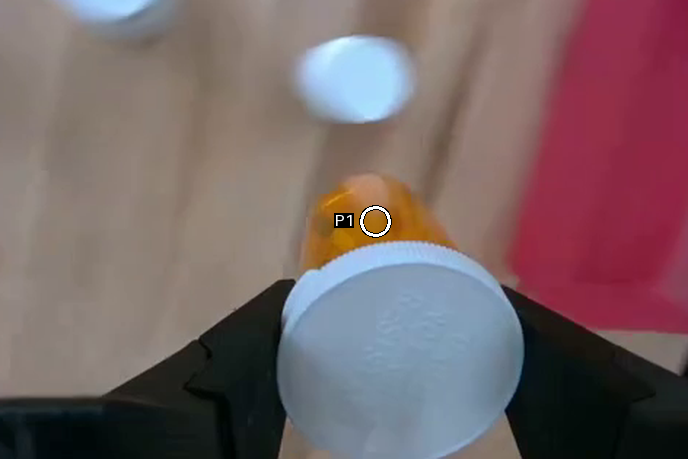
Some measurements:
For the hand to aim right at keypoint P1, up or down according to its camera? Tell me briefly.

Should be up.

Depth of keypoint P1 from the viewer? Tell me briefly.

The depth is 11 cm.

